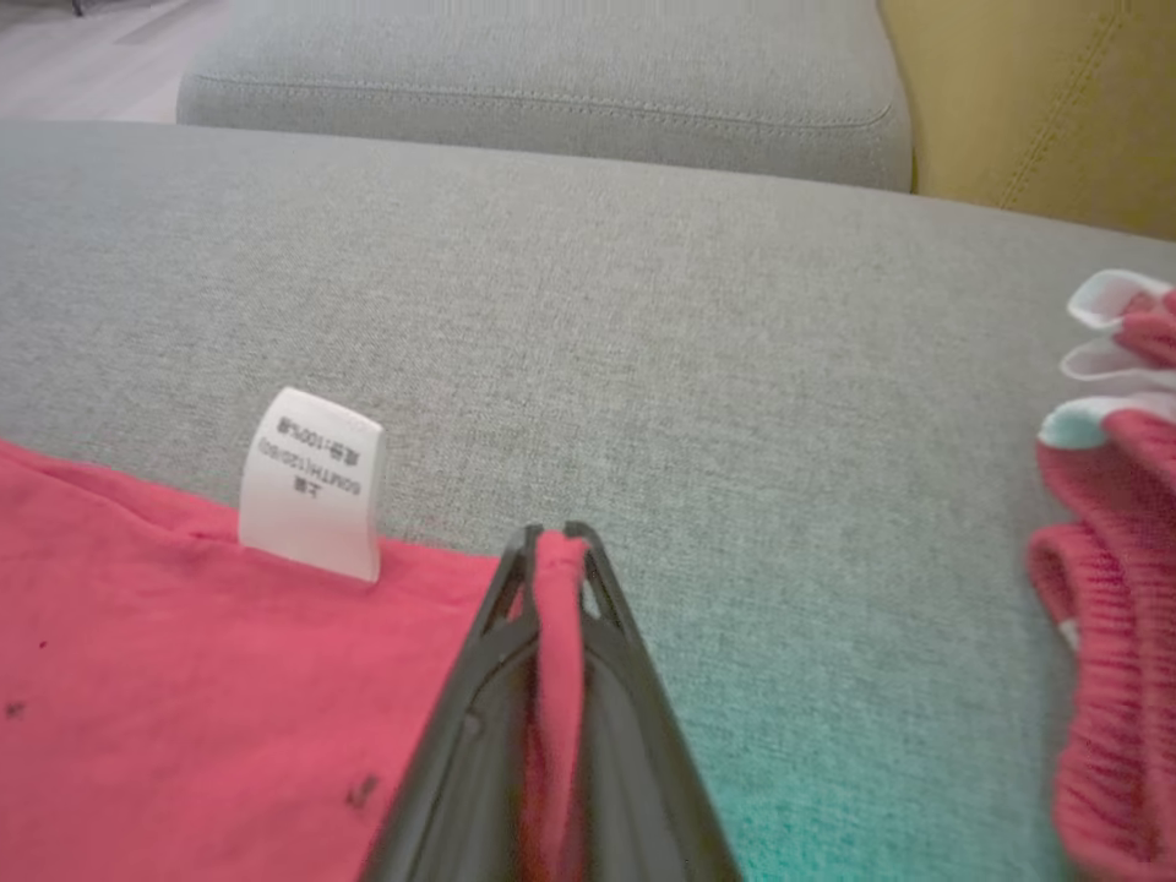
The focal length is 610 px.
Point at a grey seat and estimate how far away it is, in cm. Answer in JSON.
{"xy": [741, 87], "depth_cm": 39.1}
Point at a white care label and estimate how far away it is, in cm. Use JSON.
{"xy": [300, 457], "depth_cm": 10.5}
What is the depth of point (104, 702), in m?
0.104
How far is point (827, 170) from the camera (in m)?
0.392
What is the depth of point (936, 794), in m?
0.104
